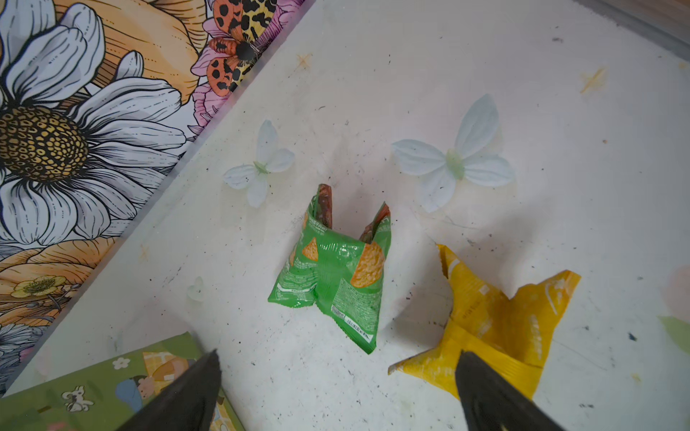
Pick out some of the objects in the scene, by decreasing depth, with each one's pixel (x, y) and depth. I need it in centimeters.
1. green illustrated book: [101, 396]; 21.6 cm
2. green snack bag: [343, 274]; 20.3 cm
3. yellow snack bag: [513, 336]; 14.9 cm

